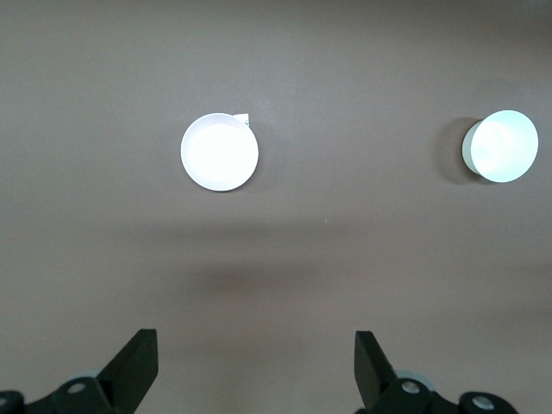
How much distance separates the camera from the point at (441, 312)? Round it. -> 64 centimeters
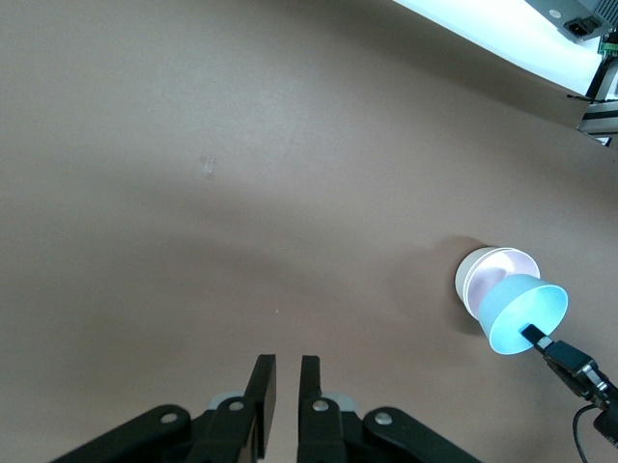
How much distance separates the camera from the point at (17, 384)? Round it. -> 50 centimeters
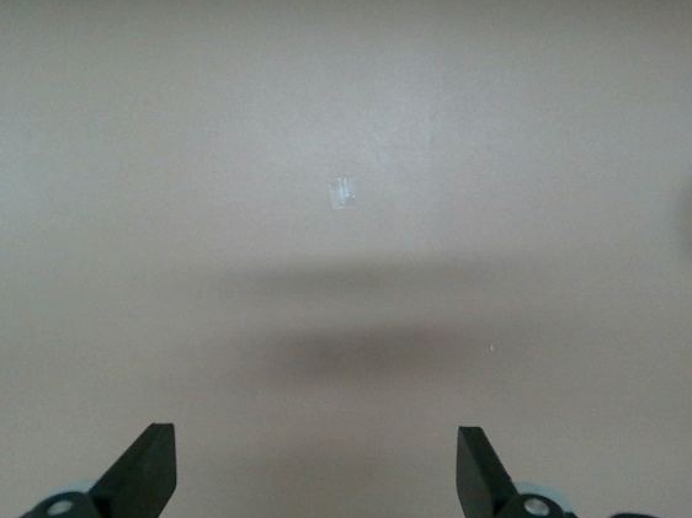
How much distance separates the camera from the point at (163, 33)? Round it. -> 47 centimeters
